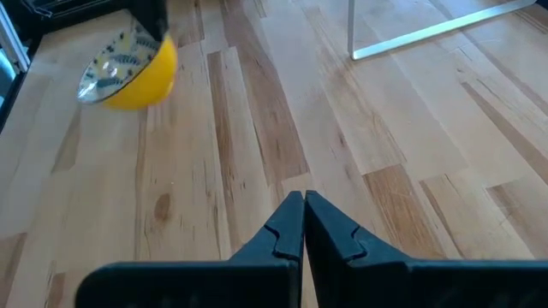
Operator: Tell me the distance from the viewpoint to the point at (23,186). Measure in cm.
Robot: around 33.2 cm
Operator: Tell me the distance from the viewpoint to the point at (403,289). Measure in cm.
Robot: around 3.8 cm
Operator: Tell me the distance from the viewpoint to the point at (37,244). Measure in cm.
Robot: around 28.5 cm
